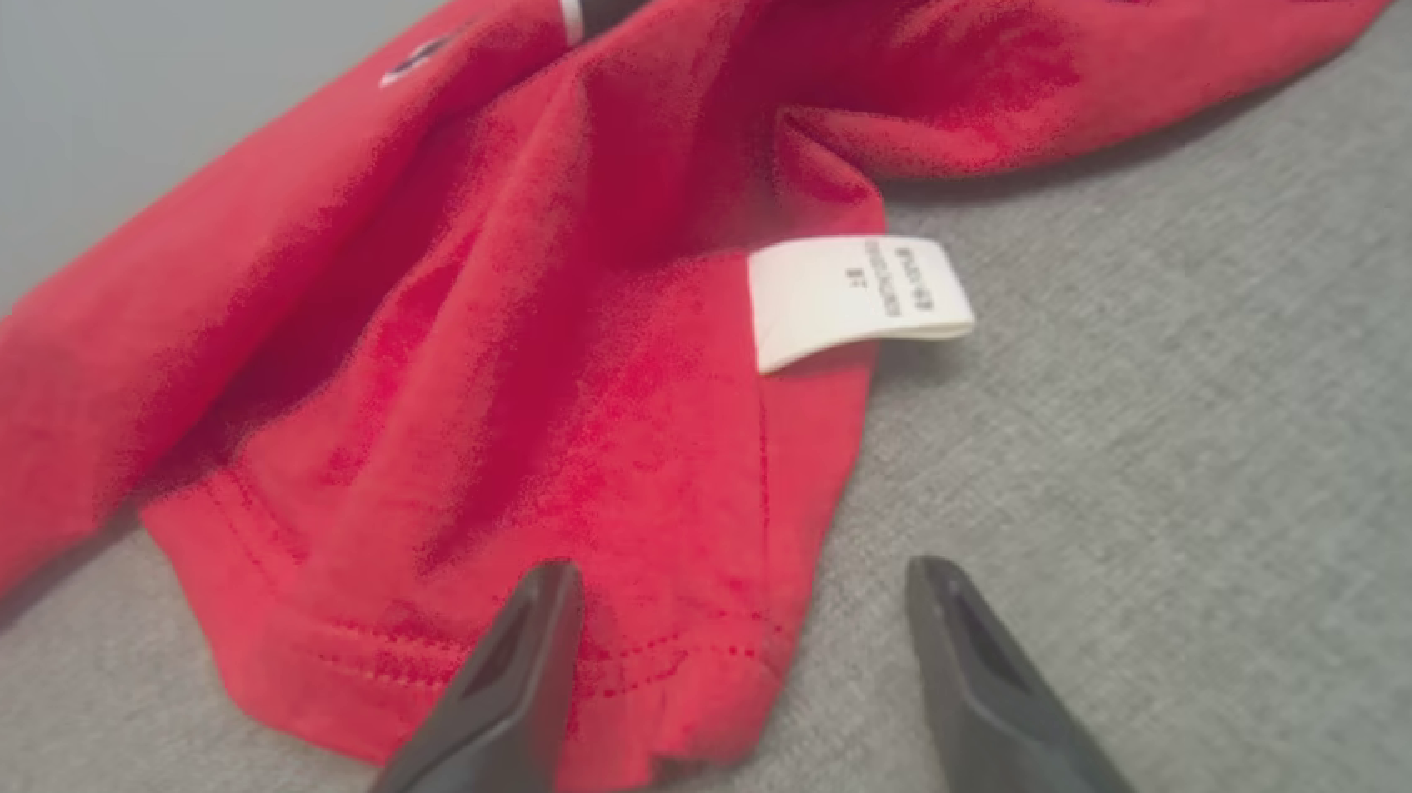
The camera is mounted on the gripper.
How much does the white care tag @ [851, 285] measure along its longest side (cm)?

3.0 cm.

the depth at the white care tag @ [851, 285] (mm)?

120 mm.

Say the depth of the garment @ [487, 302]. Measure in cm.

11.1 cm.

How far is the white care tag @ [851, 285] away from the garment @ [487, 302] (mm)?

51 mm.

